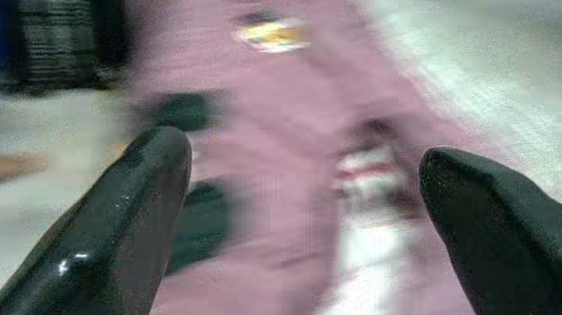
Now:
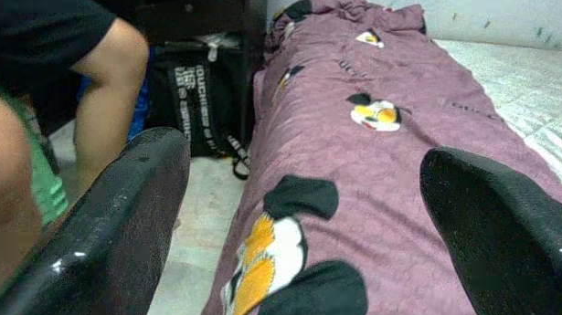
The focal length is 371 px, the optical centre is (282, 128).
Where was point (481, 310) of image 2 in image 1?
on the gripper
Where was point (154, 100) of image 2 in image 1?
[9, 12]
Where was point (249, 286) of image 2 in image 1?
hidden
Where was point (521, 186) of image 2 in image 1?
on the gripper
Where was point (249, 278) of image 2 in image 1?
hidden
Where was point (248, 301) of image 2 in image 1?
hidden
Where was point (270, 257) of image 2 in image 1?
hidden
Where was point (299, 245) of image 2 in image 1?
hidden
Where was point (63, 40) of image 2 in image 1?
out of view
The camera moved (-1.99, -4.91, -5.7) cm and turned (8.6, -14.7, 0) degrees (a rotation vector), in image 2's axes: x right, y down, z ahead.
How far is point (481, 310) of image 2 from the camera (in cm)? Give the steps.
Match in image 1: it moves with the camera, so can't triangulate
Depth ≈ 7.6 cm
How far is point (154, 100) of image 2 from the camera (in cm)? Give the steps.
Match in image 1: (9, 12)
Lens distortion: small
Corrected for the turn = (9, 12) rotated by (-8.6, 14.7, 0) degrees = (141, 82)
Disparity in y = 82 - 100 = -18 px
Pixels from centre = 82 - 128 = -46 px
Depth = (focal length * move down - pixels from centre * move ahead) / disparity = (371 * (-4.91) - (-46) * (-5.7)) / (-18) = (-1821.61 - 262.2) / (-18) = -2083.81 / (-18) = 115.8 cm
